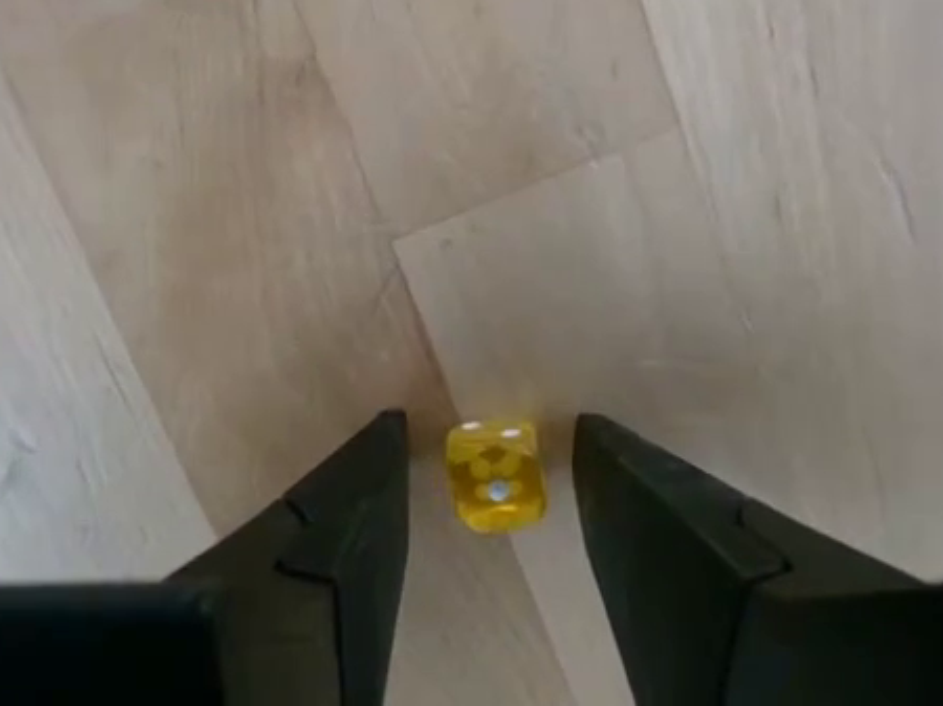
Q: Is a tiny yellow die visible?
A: Yes
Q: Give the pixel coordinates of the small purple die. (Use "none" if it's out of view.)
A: none
